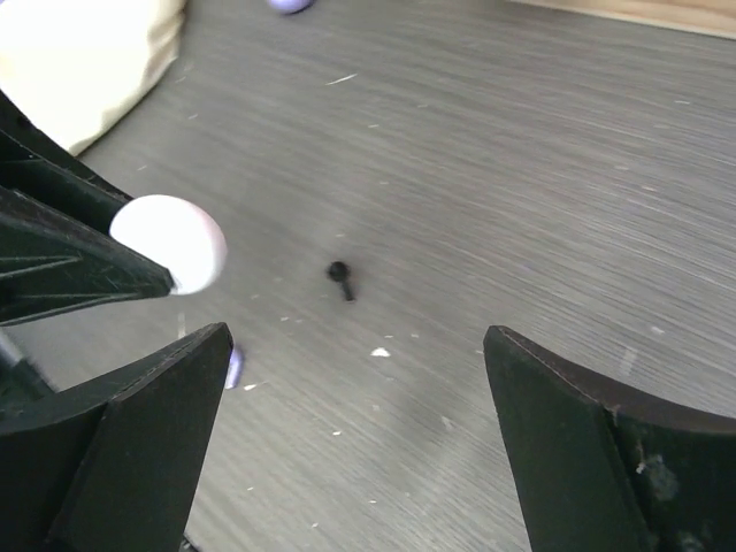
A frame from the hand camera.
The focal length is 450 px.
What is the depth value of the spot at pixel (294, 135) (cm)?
Around 39.5cm.
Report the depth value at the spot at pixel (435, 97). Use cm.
Its depth is about 35.7cm.
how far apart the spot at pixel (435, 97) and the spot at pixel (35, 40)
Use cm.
approx 39.8cm
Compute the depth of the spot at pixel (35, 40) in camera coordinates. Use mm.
440mm from the camera.
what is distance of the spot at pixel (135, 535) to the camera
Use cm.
The camera is 9.1cm from the spot at pixel (135, 535).
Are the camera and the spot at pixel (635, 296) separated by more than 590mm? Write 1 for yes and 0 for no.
0
